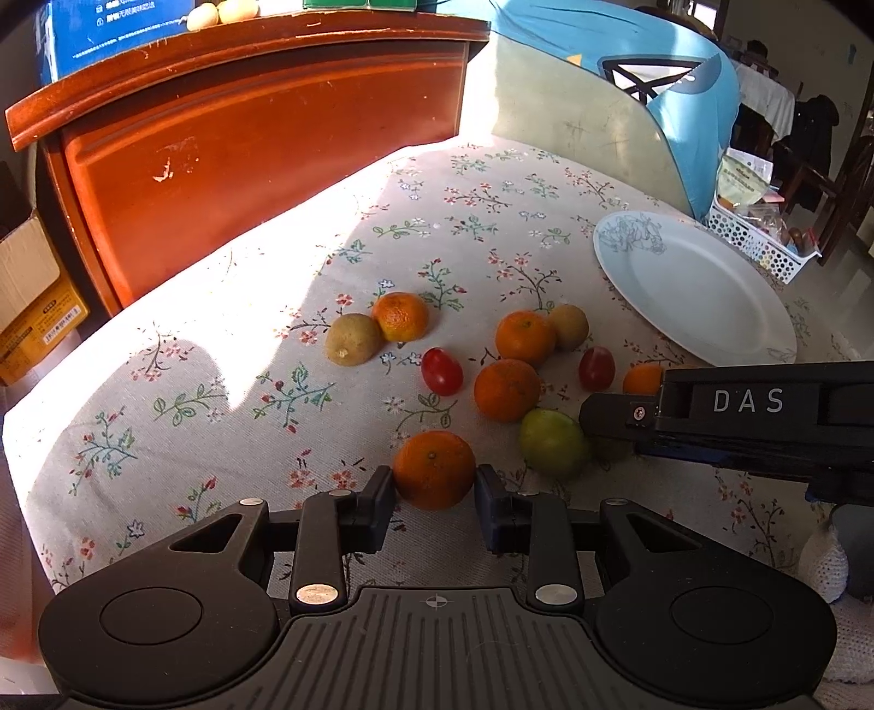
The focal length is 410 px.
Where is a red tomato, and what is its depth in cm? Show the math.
Position in the image: (441, 371)
Edges: (424, 355), (458, 390)
Apparent size = sqrt((458 - 424)^2 + (390 - 355)^2) = 49 px
Actual size ≈ 2.5 cm
Distance from the camera = focal length * actual size / apparent size = 410 * 2.5 / 49 = 20.9 cm
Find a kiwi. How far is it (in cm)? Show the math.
Position in the image: (353, 338)
Edges: (331, 361), (372, 319)
Apparent size = sqrt((372 - 331)^2 + (361 - 319)^2) = 59 px
Actual size ≈ 3.0 cm
Distance from the camera = focal length * actual size / apparent size = 410 * 3.0 / 59 = 20.8 cm
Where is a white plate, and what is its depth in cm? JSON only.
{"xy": [684, 279], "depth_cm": 29.6}
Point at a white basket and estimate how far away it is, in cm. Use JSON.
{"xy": [738, 232], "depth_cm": 96.2}
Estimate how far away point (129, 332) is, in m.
0.214
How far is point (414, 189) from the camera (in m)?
0.347
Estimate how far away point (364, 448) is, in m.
0.183
